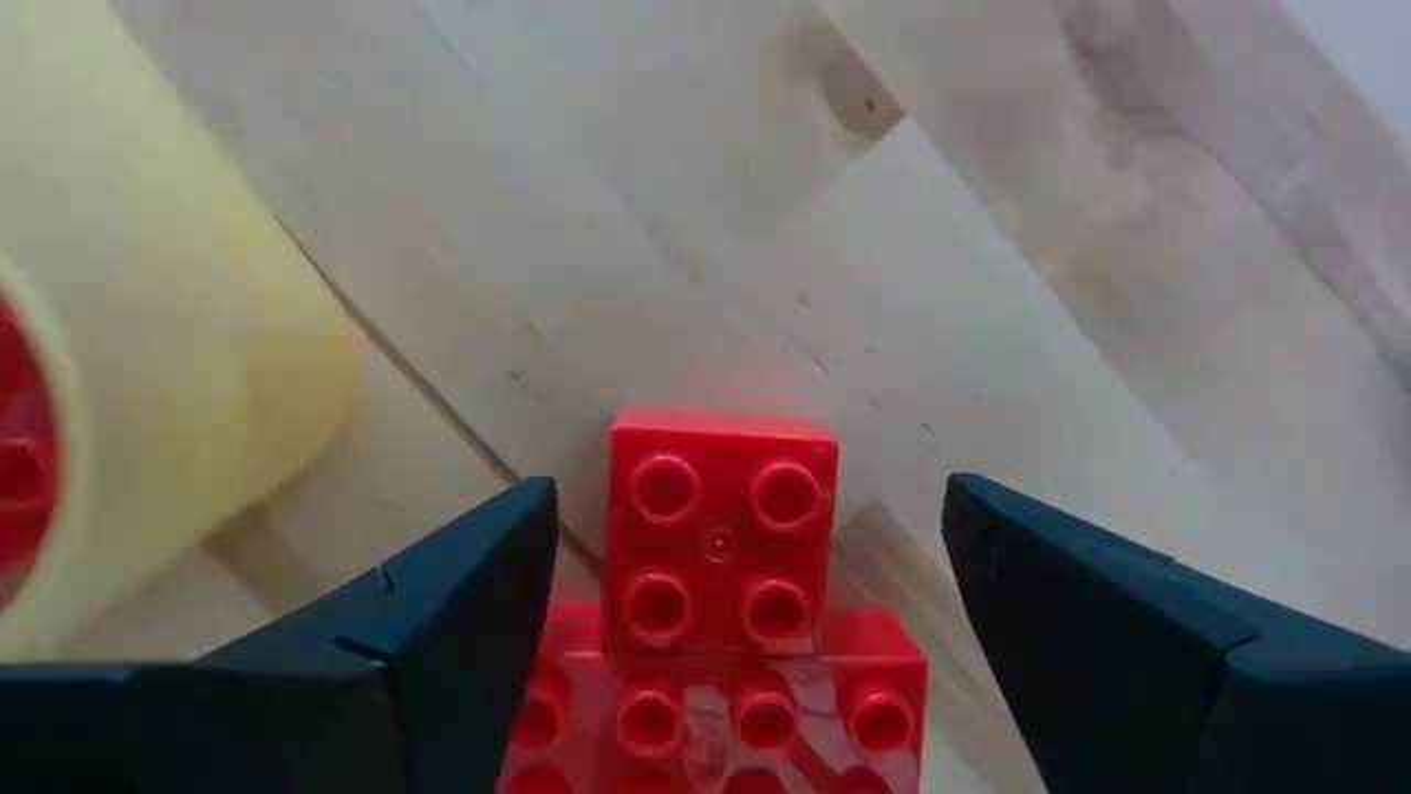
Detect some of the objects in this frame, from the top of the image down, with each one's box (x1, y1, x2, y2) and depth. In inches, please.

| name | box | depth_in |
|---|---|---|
| red toy brick | [604, 410, 838, 653] | 3.9 |
| red toy brick | [498, 604, 926, 794] | 4.0 |

